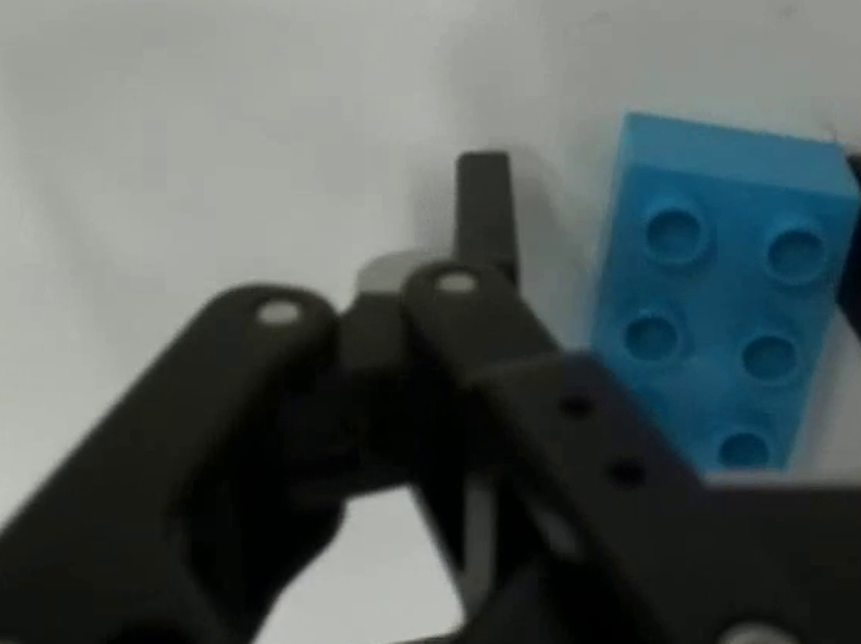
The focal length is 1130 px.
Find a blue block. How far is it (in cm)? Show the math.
Position in the image: (735, 198)
Edges: (601, 281), (830, 316)
Size in the image = sqrt((830 - 601)^2 + (316 - 281)^2) = 232 px
Actual size: about 3.1 cm
Depth = focal length * actual size / size in the image = 1130 * 3.1 / 232 = 15.1 cm
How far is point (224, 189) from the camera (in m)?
0.184
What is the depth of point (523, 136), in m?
0.173
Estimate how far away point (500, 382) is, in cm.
9.8
